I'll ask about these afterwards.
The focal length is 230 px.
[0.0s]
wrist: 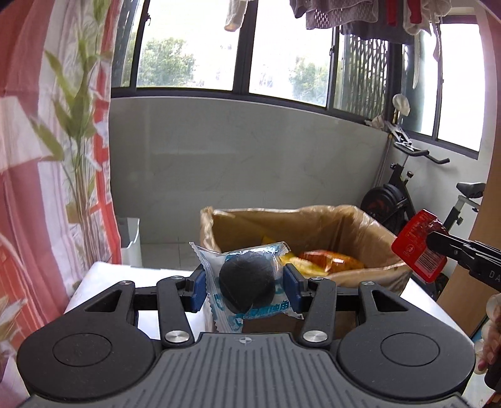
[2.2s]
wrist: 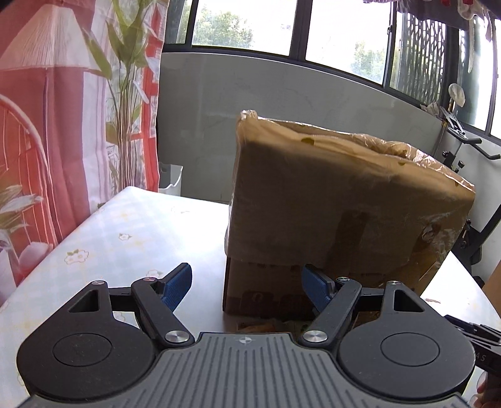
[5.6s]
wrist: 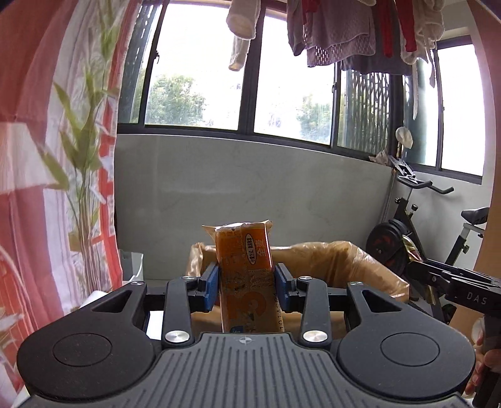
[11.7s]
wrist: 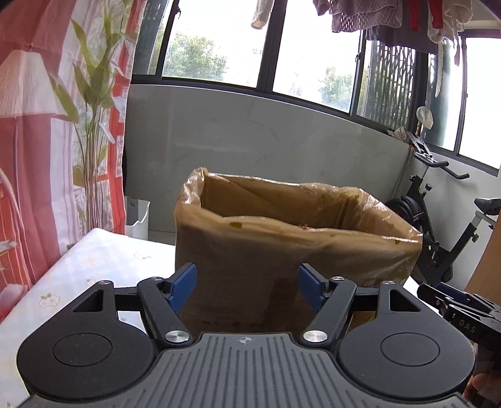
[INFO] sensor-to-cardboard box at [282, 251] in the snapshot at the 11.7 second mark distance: 0.2 m.
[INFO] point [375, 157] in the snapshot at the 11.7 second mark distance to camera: 1.6 m.
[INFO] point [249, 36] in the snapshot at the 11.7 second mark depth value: 1.3 m.
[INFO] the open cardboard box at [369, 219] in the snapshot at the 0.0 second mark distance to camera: 0.4 m.
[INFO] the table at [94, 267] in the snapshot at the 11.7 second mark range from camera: 0.4 m.
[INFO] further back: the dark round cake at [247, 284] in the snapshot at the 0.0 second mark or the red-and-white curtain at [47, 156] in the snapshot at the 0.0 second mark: The red-and-white curtain.
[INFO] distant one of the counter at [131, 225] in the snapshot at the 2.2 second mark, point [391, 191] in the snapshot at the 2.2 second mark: The counter at [131, 225] in the snapshot at the 2.2 second mark.
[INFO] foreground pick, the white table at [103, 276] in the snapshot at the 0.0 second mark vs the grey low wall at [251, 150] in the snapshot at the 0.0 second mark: The white table.
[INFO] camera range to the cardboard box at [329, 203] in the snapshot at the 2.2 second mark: 0.2 m.
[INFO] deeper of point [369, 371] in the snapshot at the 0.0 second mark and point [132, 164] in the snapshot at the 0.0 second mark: Point [132, 164] in the snapshot at the 0.0 second mark.
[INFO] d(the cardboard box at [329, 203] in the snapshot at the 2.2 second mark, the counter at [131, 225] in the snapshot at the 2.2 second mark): 0.4 m.
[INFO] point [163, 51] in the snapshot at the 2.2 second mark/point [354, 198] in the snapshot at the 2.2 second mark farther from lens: Point [163, 51] in the snapshot at the 2.2 second mark.
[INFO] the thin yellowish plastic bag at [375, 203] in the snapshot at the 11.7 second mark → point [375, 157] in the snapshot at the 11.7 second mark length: 1.6 m.
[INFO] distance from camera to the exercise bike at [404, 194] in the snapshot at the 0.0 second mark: 1.4 m.
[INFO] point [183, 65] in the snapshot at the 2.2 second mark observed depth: 1.2 m.
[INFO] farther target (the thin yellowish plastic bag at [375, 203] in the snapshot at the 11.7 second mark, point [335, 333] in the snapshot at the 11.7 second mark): The thin yellowish plastic bag at [375, 203] in the snapshot at the 11.7 second mark.
